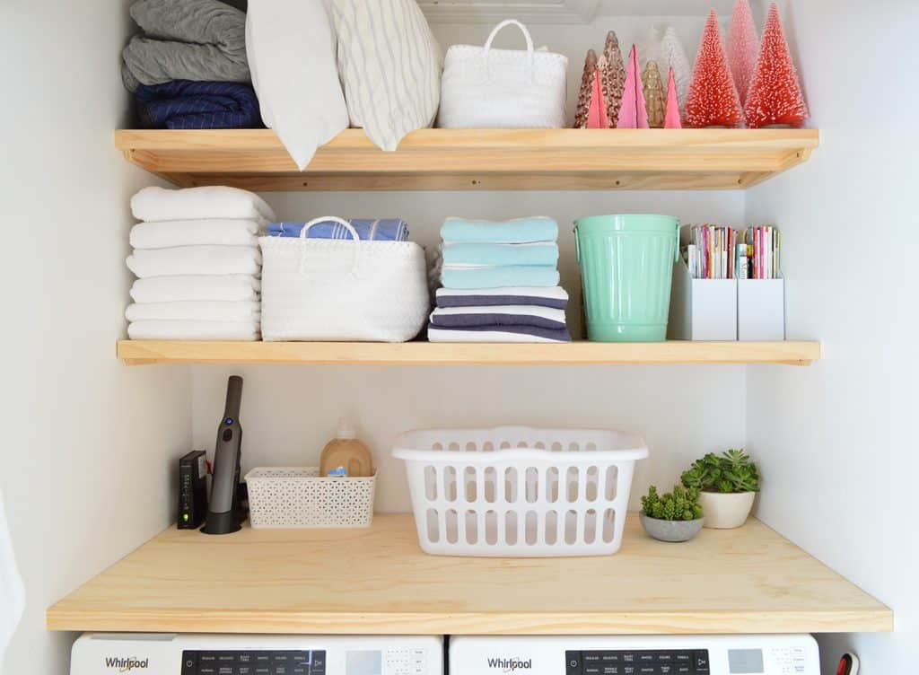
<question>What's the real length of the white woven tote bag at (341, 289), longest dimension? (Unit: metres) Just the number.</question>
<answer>0.36</answer>
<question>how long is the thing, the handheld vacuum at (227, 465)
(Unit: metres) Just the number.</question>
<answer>0.38</answer>
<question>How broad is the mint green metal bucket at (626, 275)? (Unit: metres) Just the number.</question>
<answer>0.20</answer>
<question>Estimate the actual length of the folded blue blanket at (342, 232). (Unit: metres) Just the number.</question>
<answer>0.31</answer>
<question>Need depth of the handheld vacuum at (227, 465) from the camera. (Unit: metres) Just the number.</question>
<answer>2.88</answer>
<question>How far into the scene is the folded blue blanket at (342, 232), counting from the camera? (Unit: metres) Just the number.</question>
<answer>2.66</answer>
